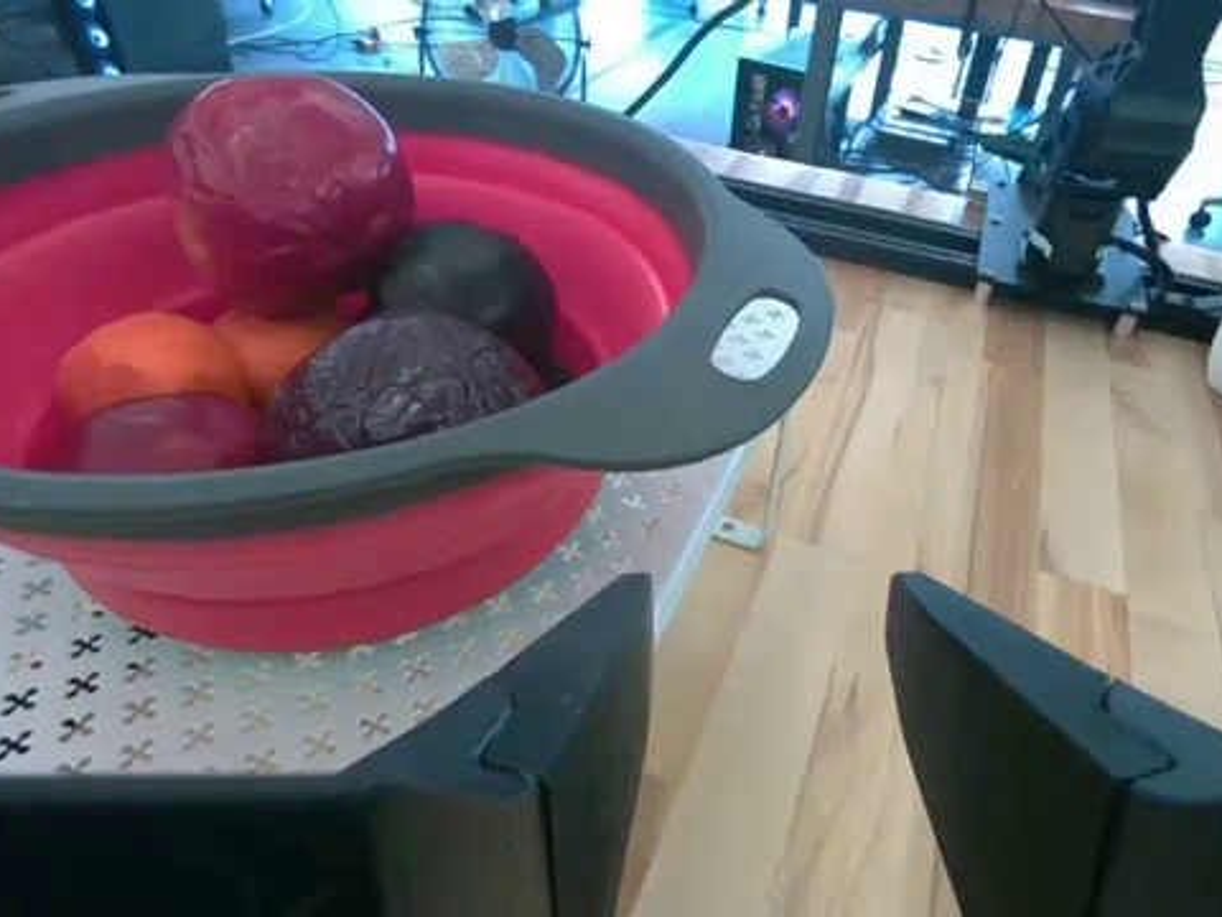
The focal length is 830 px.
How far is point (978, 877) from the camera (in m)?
0.08
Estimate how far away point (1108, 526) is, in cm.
45.1
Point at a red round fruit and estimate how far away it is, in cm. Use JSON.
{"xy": [286, 156], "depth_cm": 19.6}
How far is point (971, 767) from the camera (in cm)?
8.1
